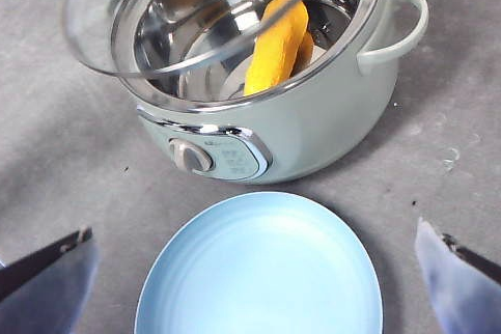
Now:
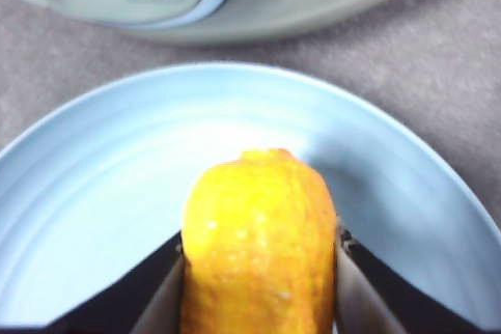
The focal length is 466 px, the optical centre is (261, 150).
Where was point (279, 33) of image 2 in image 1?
[287, 179]
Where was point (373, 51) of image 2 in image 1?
[330, 183]
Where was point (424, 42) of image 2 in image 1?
[350, 179]
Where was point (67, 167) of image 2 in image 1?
[203, 236]
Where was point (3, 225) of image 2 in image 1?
[178, 261]
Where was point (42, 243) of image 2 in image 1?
[193, 269]
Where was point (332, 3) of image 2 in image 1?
[305, 168]
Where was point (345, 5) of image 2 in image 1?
[311, 168]
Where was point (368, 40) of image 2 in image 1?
[328, 179]
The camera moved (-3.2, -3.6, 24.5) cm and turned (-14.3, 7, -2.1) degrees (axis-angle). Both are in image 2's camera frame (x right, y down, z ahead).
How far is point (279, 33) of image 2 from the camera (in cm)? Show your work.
In image 1: (287, 179)
Lens distortion: small
With the camera's turn undone = (287, 179) rotated by (14.3, -7, 2.1) degrees = (231, 61)
Shift in x = 231 - 279 = -48 px
Pixels from centre = 231 - 261 = -30 px
Depth = (focal length * move right - pixels from centre * move ahead) / shift = (466 * (-3.2) - (-30) * 24.5) / (-48) = (-1491.2 - (-735)) / (-48) = -756.2 / (-48) = 15.8 cm
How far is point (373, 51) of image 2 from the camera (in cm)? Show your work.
In image 1: (330, 183)
Lens distortion: small
With the camera's turn undone = (330, 183) rotated by (14.3, -7, 2.1) degrees = (274, 67)
Shift in x = 274 - 373 = -99 px
Pixels from centre = 274 - 261 = 13 px
Depth = (focal length * move right - pixels from centre * move ahead) / shift = (466 * (-3.2) - 13 * 24.5) / (-99) = (-1491.2 - 318.5) / (-99) = -1809.7 / (-99) = 18.3 cm
